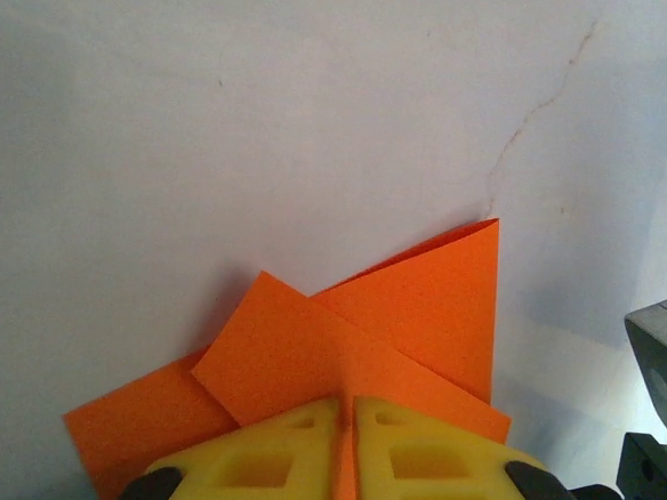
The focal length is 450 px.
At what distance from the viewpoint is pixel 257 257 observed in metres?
0.07

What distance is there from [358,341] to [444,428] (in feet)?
0.08

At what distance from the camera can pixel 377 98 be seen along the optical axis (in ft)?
0.27

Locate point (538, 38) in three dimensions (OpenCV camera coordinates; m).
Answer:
(0.051, -0.053, 0.111)

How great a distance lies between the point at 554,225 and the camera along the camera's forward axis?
0.459 ft

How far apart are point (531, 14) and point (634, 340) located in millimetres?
100

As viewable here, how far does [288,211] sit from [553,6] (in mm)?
92

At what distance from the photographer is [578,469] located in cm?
21.9

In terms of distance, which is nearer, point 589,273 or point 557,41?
point 557,41

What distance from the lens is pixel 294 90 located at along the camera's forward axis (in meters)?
0.07

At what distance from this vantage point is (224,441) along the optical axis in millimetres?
71

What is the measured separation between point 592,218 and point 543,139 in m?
0.05

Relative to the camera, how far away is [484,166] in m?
0.11

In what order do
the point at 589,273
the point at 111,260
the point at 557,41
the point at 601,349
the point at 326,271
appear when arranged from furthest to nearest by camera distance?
the point at 601,349
the point at 589,273
the point at 557,41
the point at 326,271
the point at 111,260

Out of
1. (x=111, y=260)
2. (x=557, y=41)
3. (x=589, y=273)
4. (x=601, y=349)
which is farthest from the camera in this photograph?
(x=601, y=349)

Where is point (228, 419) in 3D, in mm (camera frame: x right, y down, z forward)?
(-18, 29, 75)

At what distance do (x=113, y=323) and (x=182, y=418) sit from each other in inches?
0.79

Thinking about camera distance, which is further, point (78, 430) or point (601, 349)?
point (601, 349)

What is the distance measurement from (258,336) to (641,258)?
20.5cm

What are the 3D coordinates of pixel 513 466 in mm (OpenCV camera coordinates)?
(25, 30, 62)

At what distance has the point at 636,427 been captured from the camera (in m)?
0.28

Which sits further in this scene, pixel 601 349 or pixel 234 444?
pixel 601 349

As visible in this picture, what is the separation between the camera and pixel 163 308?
0.07 meters
